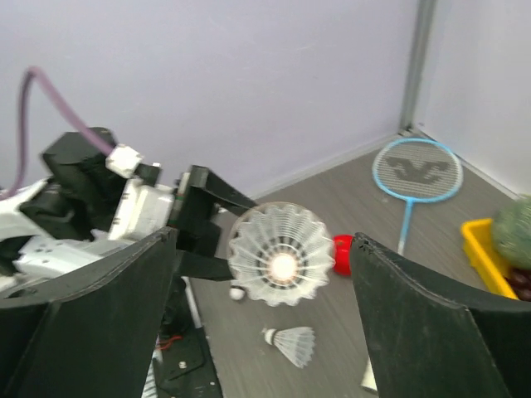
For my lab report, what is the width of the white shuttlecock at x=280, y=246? ~6.7 centimeters
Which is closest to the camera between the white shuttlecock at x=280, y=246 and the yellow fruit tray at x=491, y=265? the white shuttlecock
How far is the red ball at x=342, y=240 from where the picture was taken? ~60.9 centimeters
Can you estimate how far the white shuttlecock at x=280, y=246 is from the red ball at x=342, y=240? ~41.0 centimeters
